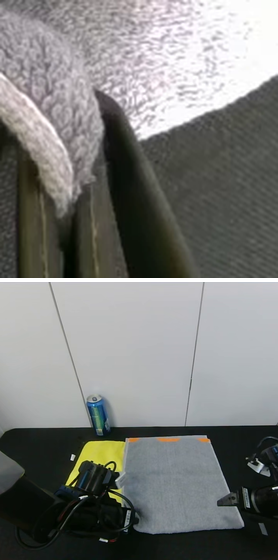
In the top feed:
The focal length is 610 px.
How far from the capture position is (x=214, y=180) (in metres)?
0.17

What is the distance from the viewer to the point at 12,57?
10.5cm

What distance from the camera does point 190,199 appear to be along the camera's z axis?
172 millimetres

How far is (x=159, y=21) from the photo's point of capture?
14.3 centimetres

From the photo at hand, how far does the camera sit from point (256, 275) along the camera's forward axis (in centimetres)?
19.6

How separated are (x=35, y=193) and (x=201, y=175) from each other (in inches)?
3.24

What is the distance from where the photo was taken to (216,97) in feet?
0.54

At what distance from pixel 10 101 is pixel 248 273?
0.12 m

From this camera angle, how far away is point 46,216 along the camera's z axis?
0.306 feet

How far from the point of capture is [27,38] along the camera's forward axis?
112 mm

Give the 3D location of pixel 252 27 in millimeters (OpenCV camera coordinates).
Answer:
(26, -27, 164)

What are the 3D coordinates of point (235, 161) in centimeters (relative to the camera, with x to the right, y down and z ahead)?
(2.5, 0.6, 17.8)

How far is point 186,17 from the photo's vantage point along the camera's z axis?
0.15 meters

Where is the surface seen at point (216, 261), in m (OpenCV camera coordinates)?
(0.021, 0.035, 0.184)
